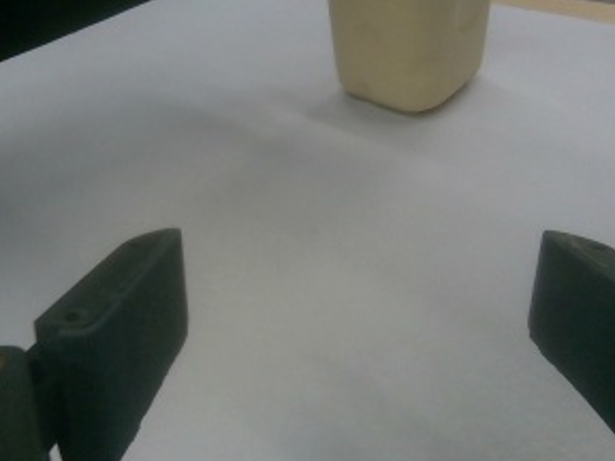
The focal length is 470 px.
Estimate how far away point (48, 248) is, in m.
0.260
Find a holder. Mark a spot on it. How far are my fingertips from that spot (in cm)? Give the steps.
Where the fingertips would meet: pixel (351, 249), depth ≈ 11.2 cm
Holder: pixel (408, 35), depth ≈ 26.7 cm
Forward = object depth - fingertip depth = 26.7 - 11.2 = 15.5 cm
Right of the fingertips ≈ 4.5 cm
Down from the fingertips ≈ -11.4 cm
Total distance = √(forward² + right² + down²) = √(15.5² + 4.5² + (-11.4)²) = 19.8 cm
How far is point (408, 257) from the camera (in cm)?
22.4
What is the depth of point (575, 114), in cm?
28.9
